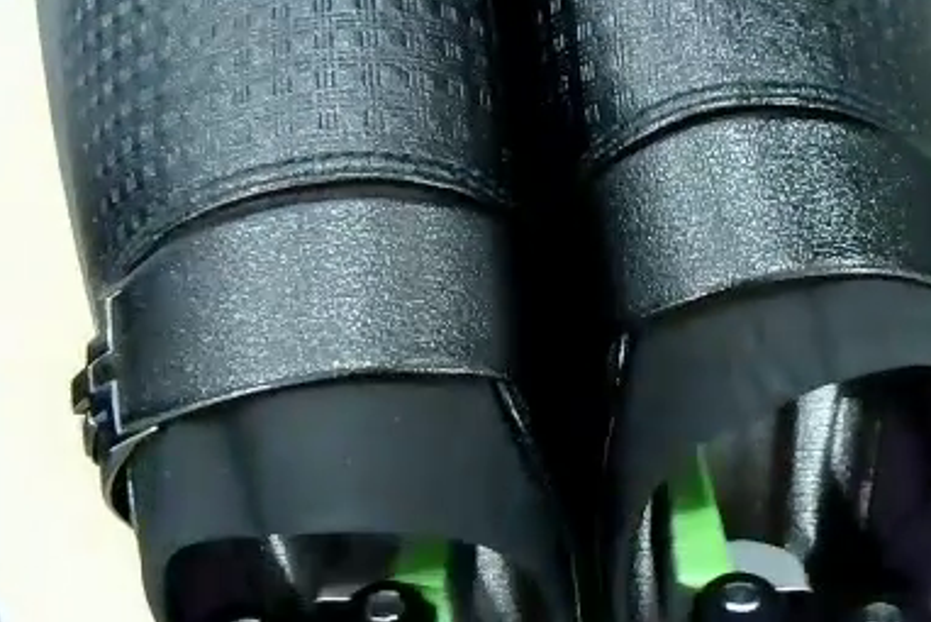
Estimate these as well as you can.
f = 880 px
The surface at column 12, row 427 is 0 centimeters above the table.
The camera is 28 centimeters above the table.
